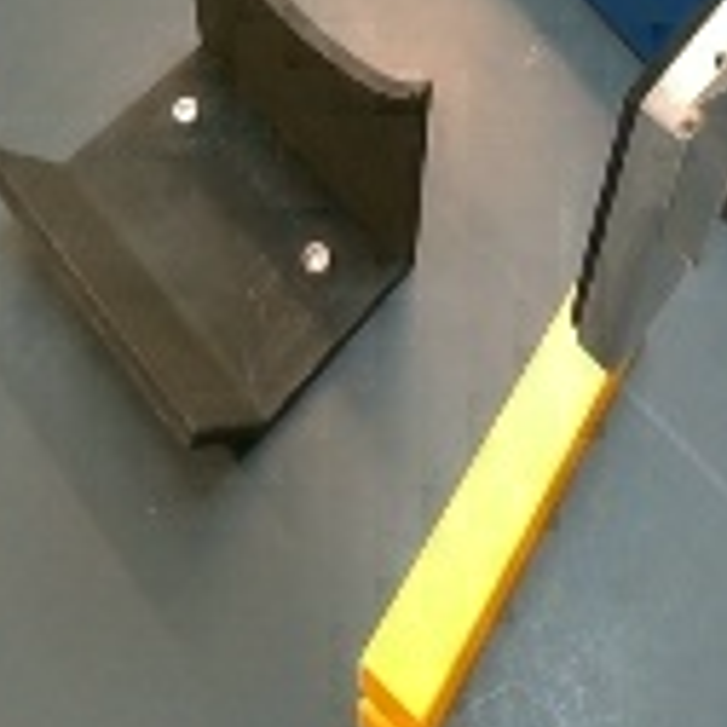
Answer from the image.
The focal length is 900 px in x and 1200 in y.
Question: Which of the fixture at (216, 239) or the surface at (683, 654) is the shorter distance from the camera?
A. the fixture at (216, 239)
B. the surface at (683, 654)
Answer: B.

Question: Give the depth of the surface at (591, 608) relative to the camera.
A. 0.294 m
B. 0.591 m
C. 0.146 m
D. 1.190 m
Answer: A.

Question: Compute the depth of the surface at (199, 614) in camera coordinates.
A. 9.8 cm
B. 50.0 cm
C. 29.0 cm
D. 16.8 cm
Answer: C.

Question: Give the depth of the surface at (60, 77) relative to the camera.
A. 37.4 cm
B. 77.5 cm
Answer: A.

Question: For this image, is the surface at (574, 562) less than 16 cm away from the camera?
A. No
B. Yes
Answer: A.

